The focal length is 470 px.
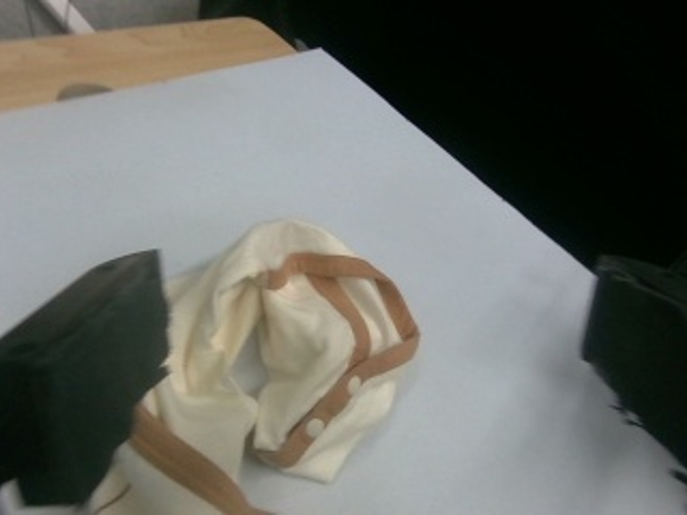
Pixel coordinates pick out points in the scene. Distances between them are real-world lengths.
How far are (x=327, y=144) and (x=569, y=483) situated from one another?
29.9 centimetres

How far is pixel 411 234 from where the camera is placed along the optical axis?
1.201 feet

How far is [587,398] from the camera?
0.34m

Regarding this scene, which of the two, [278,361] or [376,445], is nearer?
[278,361]

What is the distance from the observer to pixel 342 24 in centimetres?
114.7

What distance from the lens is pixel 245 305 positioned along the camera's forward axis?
22.1cm

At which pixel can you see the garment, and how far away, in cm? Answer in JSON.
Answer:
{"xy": [308, 322], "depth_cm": 22.4}

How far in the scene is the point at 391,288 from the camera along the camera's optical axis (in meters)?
0.26

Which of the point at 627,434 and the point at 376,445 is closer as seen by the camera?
the point at 376,445

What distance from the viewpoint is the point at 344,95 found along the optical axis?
0.46 meters

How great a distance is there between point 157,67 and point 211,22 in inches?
4.70

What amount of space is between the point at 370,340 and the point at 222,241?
114 millimetres

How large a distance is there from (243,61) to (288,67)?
0.05 m

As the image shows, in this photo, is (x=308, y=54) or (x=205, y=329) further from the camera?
(x=308, y=54)

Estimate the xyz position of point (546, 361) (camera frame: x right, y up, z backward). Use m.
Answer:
(0.147, -0.076, -0.340)

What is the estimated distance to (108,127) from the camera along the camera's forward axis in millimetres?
307

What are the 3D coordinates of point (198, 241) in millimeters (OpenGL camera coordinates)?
(-88, 10, -280)

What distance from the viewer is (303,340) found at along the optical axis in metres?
0.22
